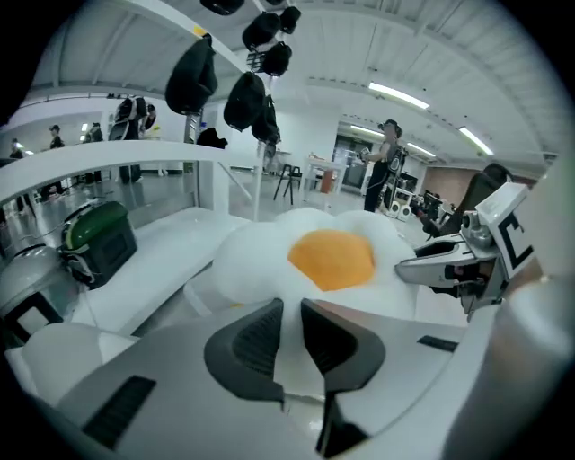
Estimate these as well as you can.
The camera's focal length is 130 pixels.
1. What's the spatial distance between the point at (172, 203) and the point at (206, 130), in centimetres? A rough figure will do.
59 centimetres
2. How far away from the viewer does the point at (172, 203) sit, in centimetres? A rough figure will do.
83 centimetres
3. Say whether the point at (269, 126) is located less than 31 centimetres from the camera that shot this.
No
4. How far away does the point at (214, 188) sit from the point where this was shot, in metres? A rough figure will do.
1.01 metres
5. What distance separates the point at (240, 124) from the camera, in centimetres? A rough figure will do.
47 centimetres
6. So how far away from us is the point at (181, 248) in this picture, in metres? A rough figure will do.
0.55 metres
